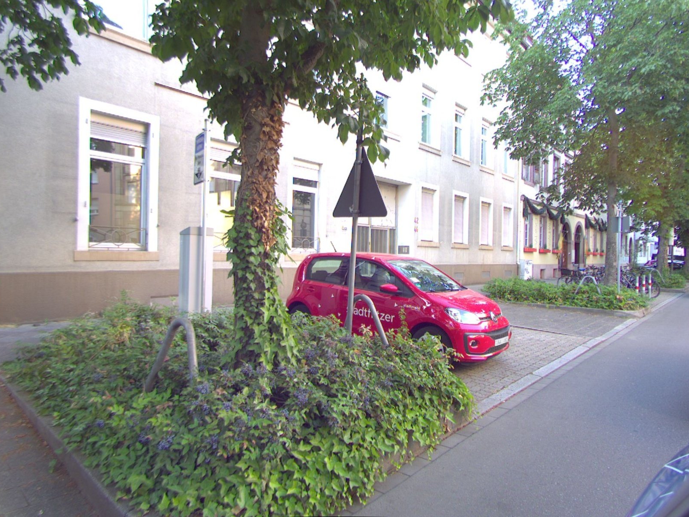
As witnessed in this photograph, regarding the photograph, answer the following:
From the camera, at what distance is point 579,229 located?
3177 cm

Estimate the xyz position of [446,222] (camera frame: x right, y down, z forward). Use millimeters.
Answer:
(4020, -1385, 16921)

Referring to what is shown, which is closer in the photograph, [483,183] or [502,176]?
[483,183]

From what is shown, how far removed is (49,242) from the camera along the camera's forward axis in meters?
7.15

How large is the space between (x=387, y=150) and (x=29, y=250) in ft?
22.0

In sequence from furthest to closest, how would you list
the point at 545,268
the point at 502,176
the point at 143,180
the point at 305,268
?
the point at 545,268 > the point at 502,176 > the point at 143,180 > the point at 305,268

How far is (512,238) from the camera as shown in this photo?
72.5ft

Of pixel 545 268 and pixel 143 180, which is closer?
pixel 143 180

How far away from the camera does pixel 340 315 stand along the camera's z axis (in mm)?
6511

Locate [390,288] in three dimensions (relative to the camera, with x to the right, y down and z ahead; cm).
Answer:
(63, 40, 588)

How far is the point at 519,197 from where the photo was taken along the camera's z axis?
73.6 ft

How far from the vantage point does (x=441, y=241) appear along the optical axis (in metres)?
16.6

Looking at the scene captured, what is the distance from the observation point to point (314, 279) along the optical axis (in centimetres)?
698

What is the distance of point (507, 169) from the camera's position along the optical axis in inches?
875

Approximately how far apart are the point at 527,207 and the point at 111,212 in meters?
20.8

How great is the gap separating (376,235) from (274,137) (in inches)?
523

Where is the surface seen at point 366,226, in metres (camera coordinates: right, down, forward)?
(0.73, -1.02, 14.35)

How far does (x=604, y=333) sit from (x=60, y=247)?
1028cm

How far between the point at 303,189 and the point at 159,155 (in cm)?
406

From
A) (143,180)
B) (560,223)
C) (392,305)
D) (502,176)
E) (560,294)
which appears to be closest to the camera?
(392,305)

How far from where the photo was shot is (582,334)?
27.3 feet

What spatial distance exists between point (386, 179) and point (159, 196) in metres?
8.37

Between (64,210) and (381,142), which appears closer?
(381,142)
